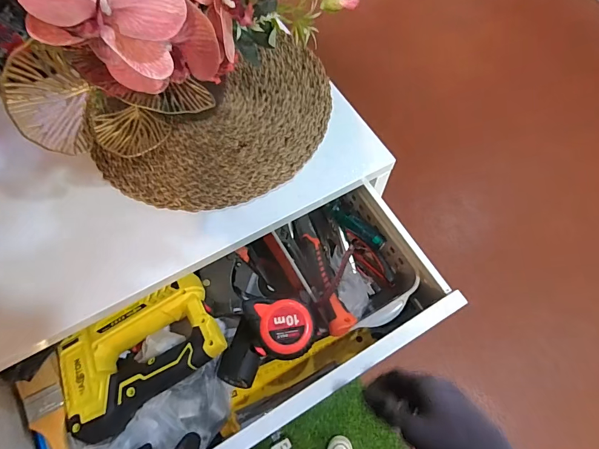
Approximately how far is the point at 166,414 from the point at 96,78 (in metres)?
0.384

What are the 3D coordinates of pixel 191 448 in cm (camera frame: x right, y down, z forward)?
(-11.8, 24.6, 40.9)

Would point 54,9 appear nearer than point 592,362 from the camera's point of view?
Yes

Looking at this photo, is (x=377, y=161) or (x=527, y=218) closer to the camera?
(x=377, y=161)

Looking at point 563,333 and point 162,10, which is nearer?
point 162,10

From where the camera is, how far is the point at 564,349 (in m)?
1.551

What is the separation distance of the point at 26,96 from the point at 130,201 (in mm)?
201

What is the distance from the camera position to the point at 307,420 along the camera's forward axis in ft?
4.133

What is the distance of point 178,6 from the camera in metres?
0.272

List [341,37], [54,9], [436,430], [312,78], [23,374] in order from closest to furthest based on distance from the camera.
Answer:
1. [54,9]
2. [436,430]
3. [23,374]
4. [312,78]
5. [341,37]

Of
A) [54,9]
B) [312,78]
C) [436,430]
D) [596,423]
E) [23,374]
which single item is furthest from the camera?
[596,423]

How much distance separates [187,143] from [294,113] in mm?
157

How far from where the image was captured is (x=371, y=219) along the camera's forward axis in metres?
0.555

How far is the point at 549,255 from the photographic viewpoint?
1675mm

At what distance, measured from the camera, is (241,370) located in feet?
1.542

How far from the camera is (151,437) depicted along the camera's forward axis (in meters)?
0.448

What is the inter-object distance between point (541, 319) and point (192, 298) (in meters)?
1.625

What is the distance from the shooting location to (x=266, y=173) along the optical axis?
494mm

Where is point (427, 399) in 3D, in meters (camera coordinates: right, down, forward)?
(0.120, 0.163, 0.348)

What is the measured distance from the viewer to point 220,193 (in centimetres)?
48.1

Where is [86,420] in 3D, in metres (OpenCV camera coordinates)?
(-0.241, 0.222, 0.422)

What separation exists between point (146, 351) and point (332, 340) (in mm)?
249

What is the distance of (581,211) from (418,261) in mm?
1784
